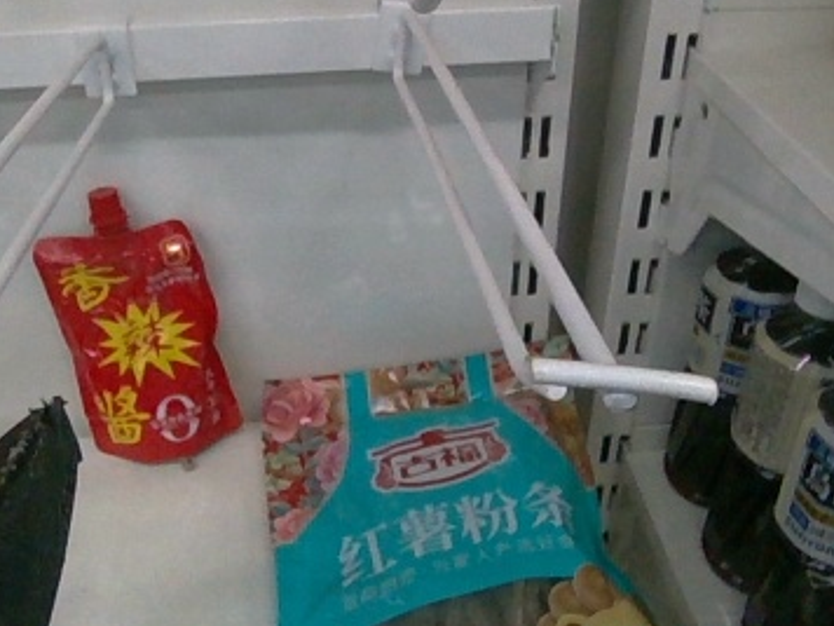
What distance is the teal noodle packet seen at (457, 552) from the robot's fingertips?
about 0.386 m
